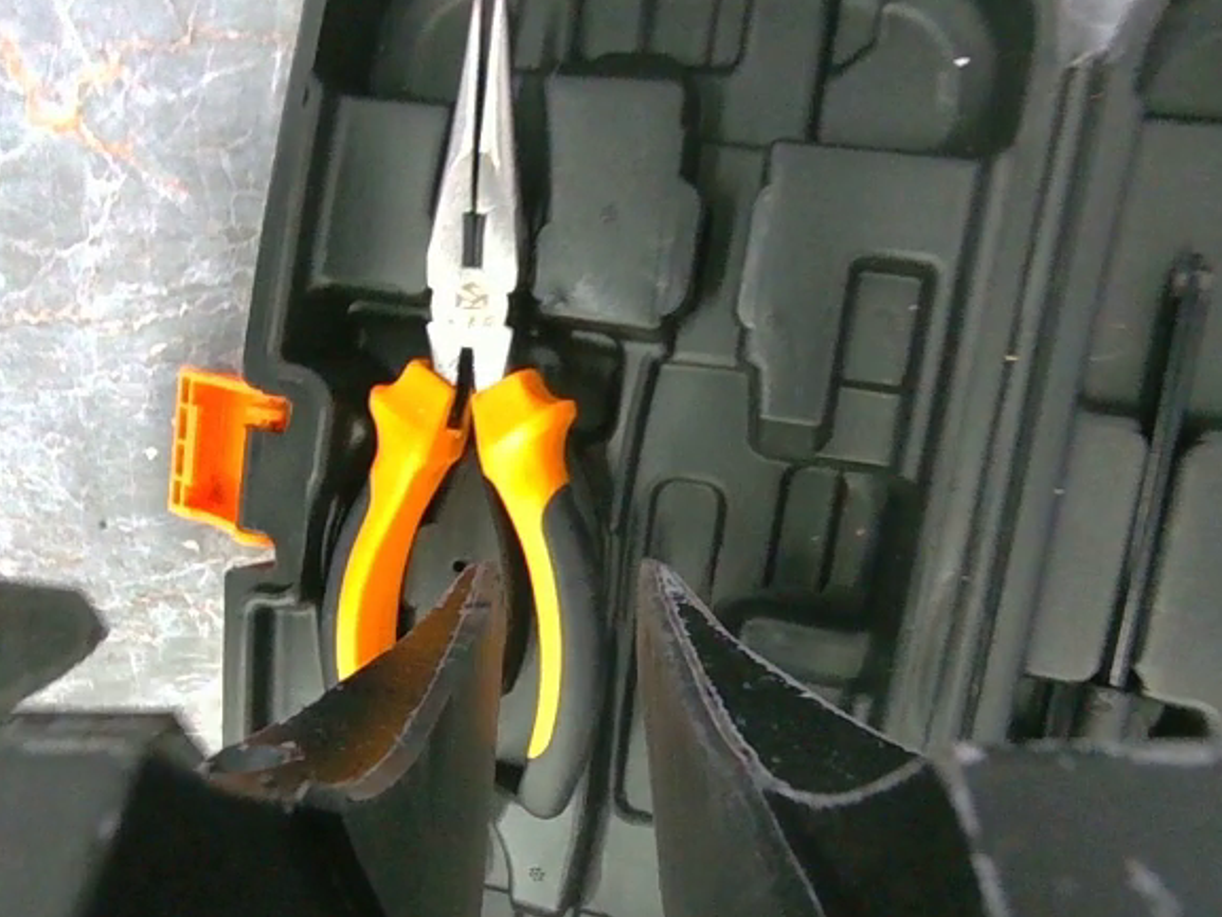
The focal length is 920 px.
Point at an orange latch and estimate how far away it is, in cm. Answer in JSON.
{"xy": [223, 409], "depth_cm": 22.1}
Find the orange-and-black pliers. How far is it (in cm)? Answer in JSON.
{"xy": [517, 416], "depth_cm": 17.8}
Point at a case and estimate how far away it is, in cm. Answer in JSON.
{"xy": [871, 208], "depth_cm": 17.0}
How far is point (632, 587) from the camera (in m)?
0.207
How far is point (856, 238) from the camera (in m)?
0.171
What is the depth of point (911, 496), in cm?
17.8
